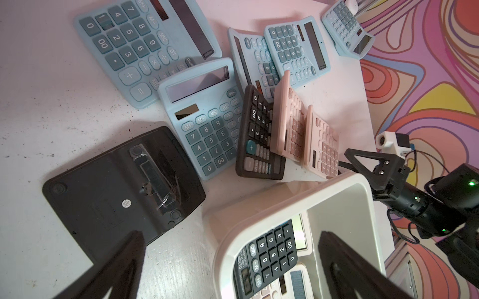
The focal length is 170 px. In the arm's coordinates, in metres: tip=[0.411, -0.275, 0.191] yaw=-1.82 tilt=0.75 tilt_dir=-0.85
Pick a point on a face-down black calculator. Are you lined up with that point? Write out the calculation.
Face-down black calculator: pixel (121, 186)
Going straight down, the gripper lands at: (188, 200)
Error right in the image ~ -0.076 m
Error up in the image ~ 0.021 m
Image right, in the arm's axes = (cos(yaw), sin(yaw)) = (cos(-1.82), sin(-1.82)) = (-0.247, -0.969)
Image up, in the arm's axes = (-sin(yaw), cos(yaw)) = (0.969, -0.247)
Move = error right * image right + error up * image up = -0.076 * (-0.247, -0.969) + 0.021 * (0.969, -0.247) = (0.039, 0.068) m
Target = tip + move = (0.411, -0.275) + (0.039, 0.068) = (0.450, -0.207) m
Distance to move = sqrt(0.039**2 + 0.068**2) = 0.078 m
Lined up (within 0.02 m)? 0.078 >= 0.02, so no
